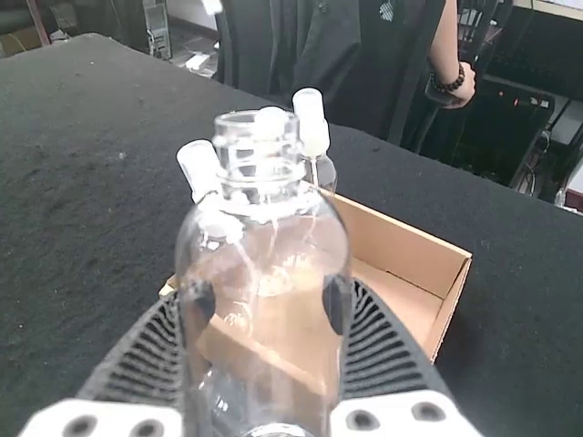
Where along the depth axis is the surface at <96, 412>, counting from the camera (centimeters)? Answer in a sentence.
The camera sees the surface at <96, 412> at a depth of 7.5cm.
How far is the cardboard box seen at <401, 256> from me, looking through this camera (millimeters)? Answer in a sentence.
The estimated depth of the cardboard box seen at <401, 256> from the camera is 307mm.
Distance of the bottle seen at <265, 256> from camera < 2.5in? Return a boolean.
False
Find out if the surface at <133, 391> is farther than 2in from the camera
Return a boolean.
True
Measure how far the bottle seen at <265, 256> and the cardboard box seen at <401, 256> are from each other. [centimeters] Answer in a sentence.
Between the bottle seen at <265, 256> and the cardboard box seen at <401, 256>, the distance is 22.8cm.
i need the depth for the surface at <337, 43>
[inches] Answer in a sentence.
The surface at <337, 43> lies at roughly 25.2in from the camera.
